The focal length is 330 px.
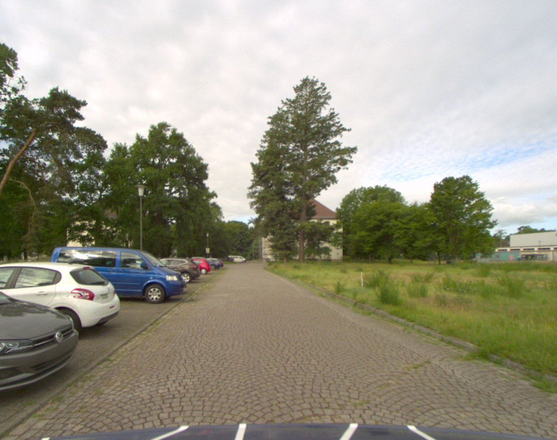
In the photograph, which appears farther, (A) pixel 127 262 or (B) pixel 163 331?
(A) pixel 127 262

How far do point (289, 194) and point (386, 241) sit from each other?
19586 millimetres

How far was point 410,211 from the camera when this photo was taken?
5549 centimetres

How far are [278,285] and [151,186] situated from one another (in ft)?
202

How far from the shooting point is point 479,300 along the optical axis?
11535 mm

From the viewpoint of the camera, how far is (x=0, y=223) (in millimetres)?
32083

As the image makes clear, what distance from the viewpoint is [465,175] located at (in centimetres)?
4429

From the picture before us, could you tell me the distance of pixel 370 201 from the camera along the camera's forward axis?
241 feet

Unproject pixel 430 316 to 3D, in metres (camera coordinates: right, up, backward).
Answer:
(3.70, -2.41, -8.29)

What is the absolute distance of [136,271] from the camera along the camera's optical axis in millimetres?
10772

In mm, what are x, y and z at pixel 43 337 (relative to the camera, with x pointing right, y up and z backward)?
(-2910, -1438, -3635)

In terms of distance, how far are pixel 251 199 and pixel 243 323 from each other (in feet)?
148

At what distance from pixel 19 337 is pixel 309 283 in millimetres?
16628

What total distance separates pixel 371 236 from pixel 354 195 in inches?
863

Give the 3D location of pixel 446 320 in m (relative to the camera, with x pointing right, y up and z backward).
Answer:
(3.85, -2.35, -7.84)

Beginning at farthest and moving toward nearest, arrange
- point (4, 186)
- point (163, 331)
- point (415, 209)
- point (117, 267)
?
point (415, 209) > point (4, 186) > point (117, 267) > point (163, 331)

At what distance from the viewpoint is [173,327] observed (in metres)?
7.78

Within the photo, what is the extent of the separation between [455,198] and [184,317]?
41.0 meters

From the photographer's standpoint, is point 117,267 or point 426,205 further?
point 426,205

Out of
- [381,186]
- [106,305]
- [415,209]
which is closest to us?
[106,305]

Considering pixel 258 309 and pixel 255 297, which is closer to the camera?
pixel 258 309

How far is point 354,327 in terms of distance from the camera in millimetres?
7920

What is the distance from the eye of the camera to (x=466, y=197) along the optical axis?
45.2 m
